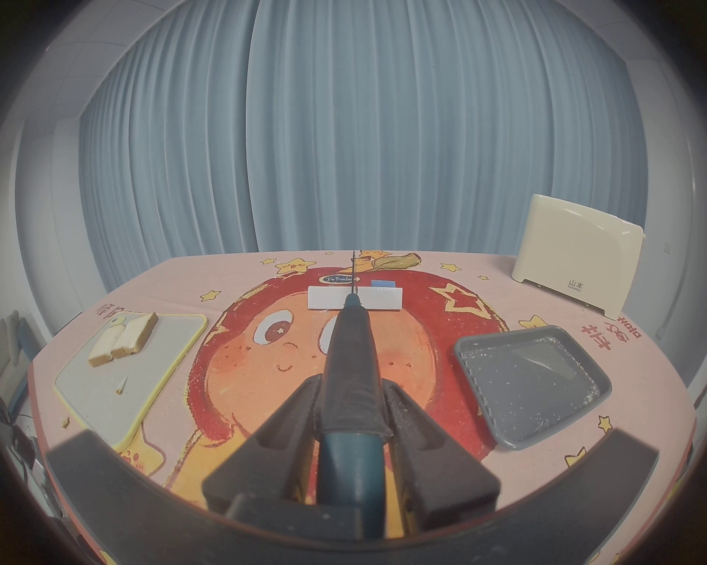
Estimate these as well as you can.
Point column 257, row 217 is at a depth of 876 mm.
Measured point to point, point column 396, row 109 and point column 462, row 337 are 935 mm apart.
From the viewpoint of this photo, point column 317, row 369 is 157 mm away.
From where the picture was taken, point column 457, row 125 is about 629 mm away.
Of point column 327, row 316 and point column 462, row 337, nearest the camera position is point column 462, row 337.
